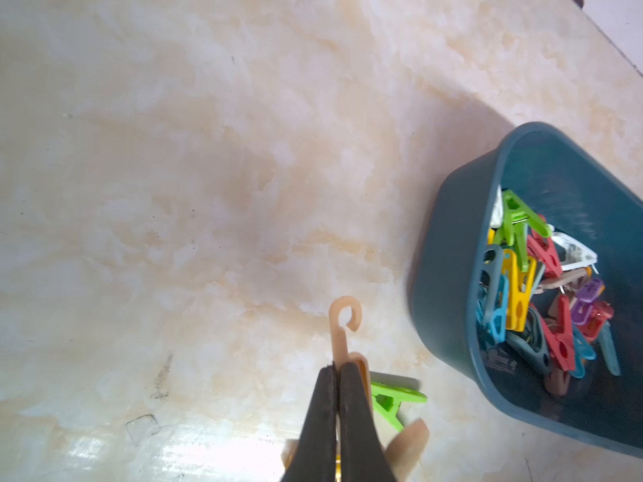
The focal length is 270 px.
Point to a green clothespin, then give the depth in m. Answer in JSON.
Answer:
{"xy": [394, 400], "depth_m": 0.175}

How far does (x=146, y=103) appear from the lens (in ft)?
0.476

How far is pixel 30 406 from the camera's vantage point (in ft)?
0.409

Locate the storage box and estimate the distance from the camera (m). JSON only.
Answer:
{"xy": [438, 270], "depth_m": 0.163}

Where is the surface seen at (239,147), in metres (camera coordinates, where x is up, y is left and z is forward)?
(0.052, 0.048, 0.160)

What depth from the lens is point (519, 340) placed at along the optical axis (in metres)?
0.211

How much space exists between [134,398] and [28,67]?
15.5 cm

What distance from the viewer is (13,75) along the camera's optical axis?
12.8cm

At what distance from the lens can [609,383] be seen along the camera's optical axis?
23.7 cm

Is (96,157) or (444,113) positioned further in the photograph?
(444,113)

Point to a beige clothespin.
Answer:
[339, 330]

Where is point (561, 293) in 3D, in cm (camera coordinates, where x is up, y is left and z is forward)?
(-4.5, -22.3, 24.2)

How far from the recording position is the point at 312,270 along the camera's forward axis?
0.170 metres

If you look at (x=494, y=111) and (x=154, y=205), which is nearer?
(x=154, y=205)

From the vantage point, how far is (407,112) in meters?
0.203

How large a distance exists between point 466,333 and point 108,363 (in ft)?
0.563

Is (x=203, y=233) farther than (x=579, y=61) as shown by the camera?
No

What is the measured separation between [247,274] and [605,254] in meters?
0.336

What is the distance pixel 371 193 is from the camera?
18.8cm

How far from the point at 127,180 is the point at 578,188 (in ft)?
0.994
